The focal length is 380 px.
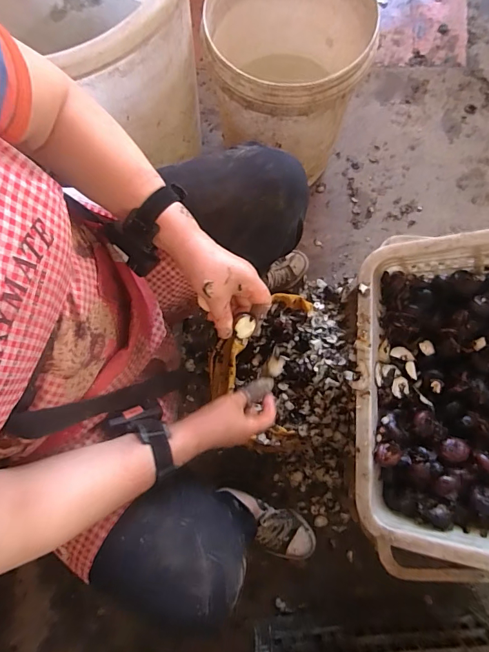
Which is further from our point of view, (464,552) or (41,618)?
(41,618)

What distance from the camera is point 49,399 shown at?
1.228ft

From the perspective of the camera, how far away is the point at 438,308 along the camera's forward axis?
53.2 cm

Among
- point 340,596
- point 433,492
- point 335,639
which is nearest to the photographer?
point 433,492

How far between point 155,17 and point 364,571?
1.042 metres

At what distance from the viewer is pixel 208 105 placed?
102.7cm

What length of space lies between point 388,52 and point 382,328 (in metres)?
0.961

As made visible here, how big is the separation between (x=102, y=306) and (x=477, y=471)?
0.481m

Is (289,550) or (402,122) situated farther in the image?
(402,122)

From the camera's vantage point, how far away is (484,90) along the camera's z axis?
1.022 metres

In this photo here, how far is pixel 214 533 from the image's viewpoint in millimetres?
443

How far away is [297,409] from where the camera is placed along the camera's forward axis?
774mm

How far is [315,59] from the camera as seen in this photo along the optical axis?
86.2 centimetres

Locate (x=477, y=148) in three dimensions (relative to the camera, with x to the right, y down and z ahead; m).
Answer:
(0.614, -0.469, 0.997)

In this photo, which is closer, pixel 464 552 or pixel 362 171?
pixel 464 552

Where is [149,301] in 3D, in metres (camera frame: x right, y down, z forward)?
(-0.126, -0.032, 0.506)

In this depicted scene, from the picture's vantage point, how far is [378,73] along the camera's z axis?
1.049m

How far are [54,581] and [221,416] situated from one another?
693 millimetres

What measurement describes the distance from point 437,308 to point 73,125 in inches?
19.51

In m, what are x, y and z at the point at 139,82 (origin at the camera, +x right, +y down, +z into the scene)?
(-0.165, -0.380, 0.591)

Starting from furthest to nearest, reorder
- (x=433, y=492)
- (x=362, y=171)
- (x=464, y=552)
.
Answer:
(x=362, y=171) > (x=433, y=492) > (x=464, y=552)

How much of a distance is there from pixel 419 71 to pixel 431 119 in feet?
0.460

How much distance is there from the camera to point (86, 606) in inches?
32.40
